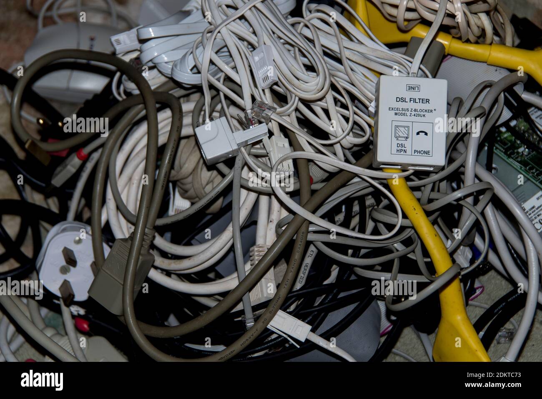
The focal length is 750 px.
From where this photo was taken, how far away is the grey plastic adapter at (116, 272)?
Answer:
520mm.
From where this photo was taken, how far away is point (465, 47)?
Answer:
536mm.
From where this photo was taken, how far away is the white power brick at (411, 122)?
Answer:
497mm.
From where this photo was taken, how far away is point (529, 184)?
Answer:
553mm.
From where this photo was taken, how far away is point (427, 9)?
Answer:
523mm.
From where this photo was taken, how far away is point (388, 163)?
Answer:
496mm.
